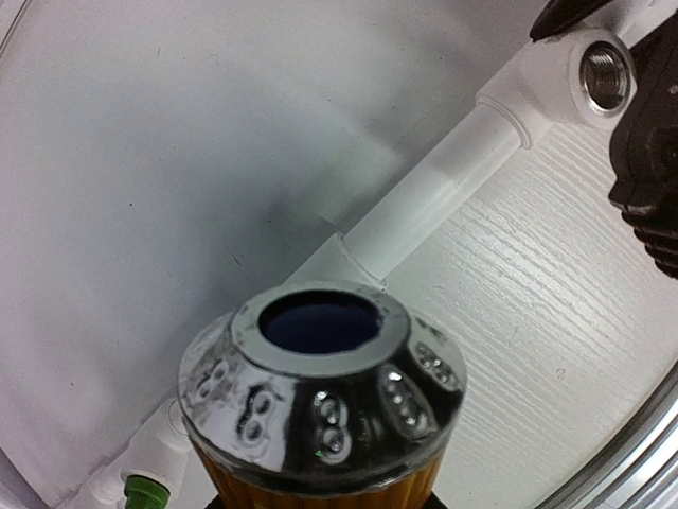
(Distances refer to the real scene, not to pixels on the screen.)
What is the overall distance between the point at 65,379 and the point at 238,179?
0.25m

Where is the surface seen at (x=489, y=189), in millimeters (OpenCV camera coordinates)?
(74, -27, 155)

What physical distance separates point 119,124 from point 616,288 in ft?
1.00

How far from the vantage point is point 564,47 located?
91 millimetres

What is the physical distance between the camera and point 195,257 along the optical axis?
0.638ft

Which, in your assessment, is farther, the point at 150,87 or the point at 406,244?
the point at 150,87

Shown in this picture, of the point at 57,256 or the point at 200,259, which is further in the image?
the point at 57,256

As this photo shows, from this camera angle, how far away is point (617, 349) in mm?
148

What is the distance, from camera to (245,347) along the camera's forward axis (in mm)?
74

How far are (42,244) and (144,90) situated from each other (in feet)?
0.51

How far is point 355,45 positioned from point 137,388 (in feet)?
0.85

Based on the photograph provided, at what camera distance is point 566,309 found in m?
0.15

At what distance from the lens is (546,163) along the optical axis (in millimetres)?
147

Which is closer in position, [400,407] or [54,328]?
[400,407]

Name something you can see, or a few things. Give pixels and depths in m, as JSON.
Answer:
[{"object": "elbow socket", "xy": [604, 74], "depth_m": 0.088}, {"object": "brass-gold faucet", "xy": [318, 403], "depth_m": 0.062}, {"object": "low white pipe", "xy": [424, 202], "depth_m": 0.138}]

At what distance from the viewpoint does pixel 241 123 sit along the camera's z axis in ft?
0.58

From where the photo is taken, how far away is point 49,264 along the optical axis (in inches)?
9.06

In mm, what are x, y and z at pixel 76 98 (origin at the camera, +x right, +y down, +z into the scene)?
(-185, -110, 204)
